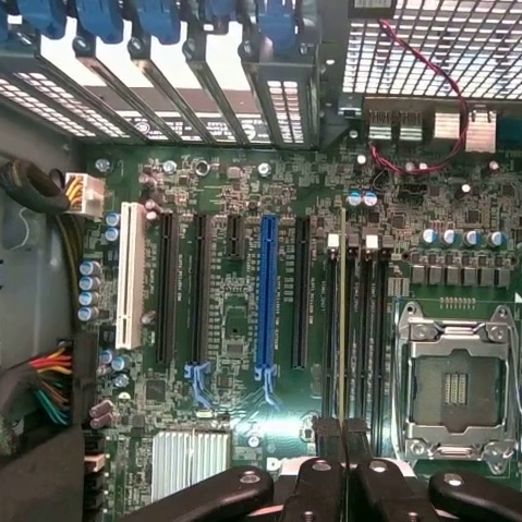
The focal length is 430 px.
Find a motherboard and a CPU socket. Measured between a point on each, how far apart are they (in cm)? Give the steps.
Motherboard: pixel (274, 291), depth ≈ 25.9 cm
CPU socket: pixel (463, 413), depth ≈ 25.9 cm
Difference in the image plane ≈ 13.7 cm
Depth difference = 25.9 - 25.9 = 0.0 cm
Distance = √(difference in the image plane² + depth difference²) = √(13.7² + 0.0²) = 13.7 cm
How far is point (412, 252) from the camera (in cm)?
26.4
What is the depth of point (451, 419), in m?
0.26
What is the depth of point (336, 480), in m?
0.09
